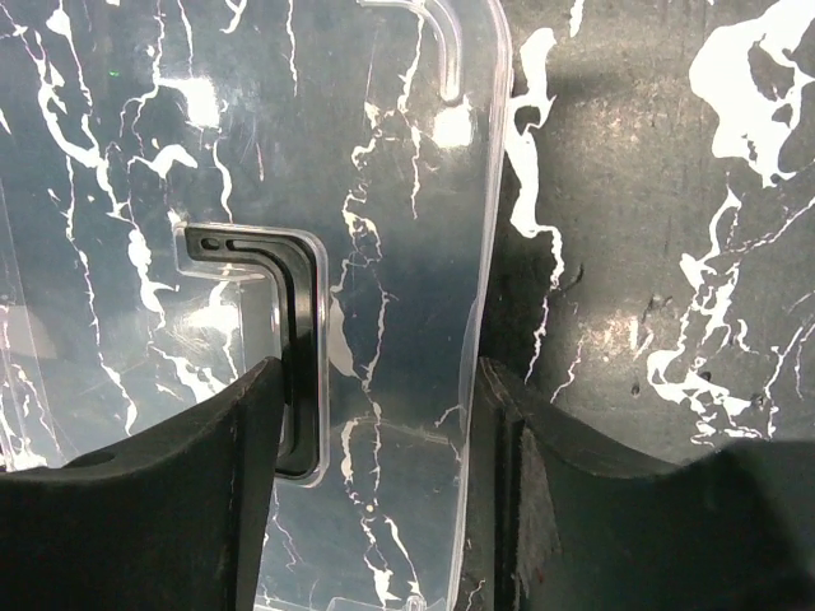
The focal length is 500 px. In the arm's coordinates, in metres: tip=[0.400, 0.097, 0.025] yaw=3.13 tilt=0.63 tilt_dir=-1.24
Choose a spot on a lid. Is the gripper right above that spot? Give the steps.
Lid: pixel (335, 126)
Spot straight below the gripper: (391, 352)
Error right in the image: about -0.016 m
Error up in the image: about 0.069 m
Image right, in the arm's axes = (cos(yaw), sin(yaw)) = (cos(3.13), sin(3.13)) = (-1.000, 0.012)
Image up, in the arm's axes = (-sin(yaw), cos(yaw)) = (-0.012, -1.000)
Move = error right * image right + error up * image up = -0.016 * (-1.000, 0.012) + 0.069 * (-0.012, -1.000) = (0.015, -0.069) m
Target = tip + move = (0.400, 0.097) + (0.015, -0.069) = (0.415, 0.028) m
Distance to move = sqrt(0.015^2 + (-0.069)^2) = 0.071 m
Lined up (within 0.02 m)? 0.071 >= 0.02, so no
